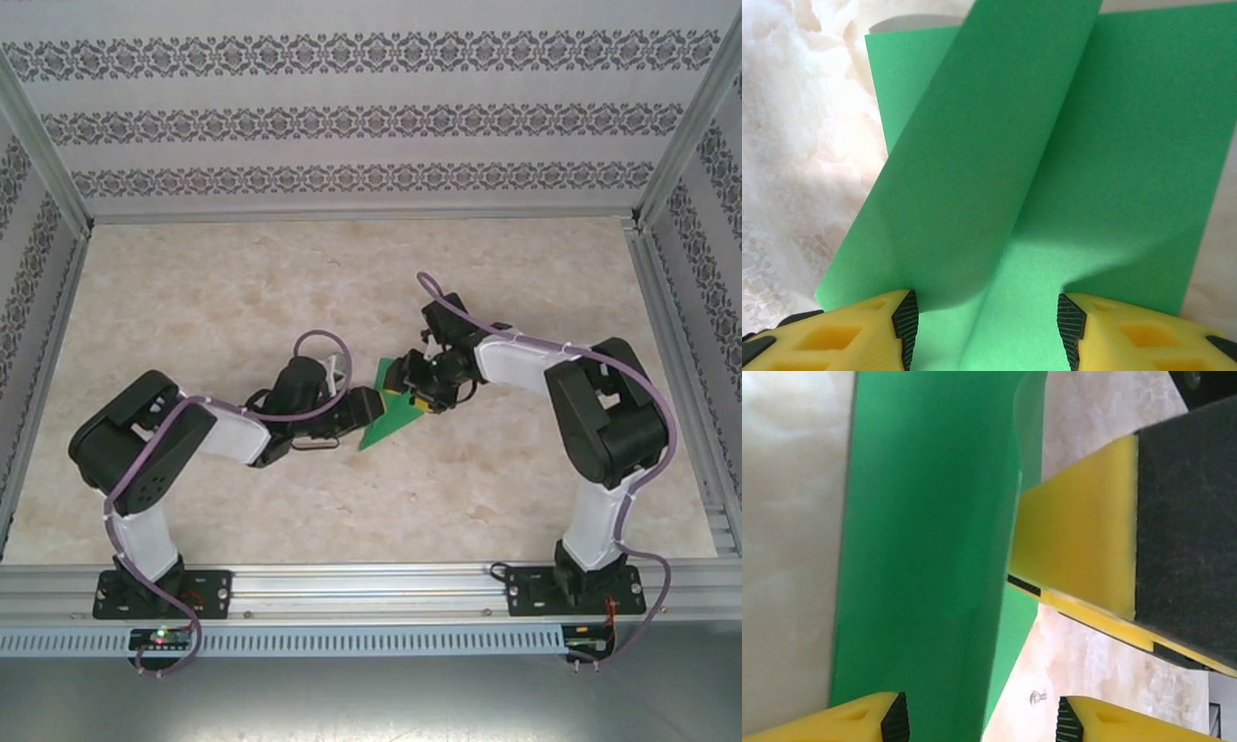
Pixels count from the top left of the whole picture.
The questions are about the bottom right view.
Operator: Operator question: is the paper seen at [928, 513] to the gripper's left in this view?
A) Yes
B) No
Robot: A)
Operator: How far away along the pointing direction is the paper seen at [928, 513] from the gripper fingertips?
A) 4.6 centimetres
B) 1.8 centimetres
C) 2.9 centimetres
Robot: A)
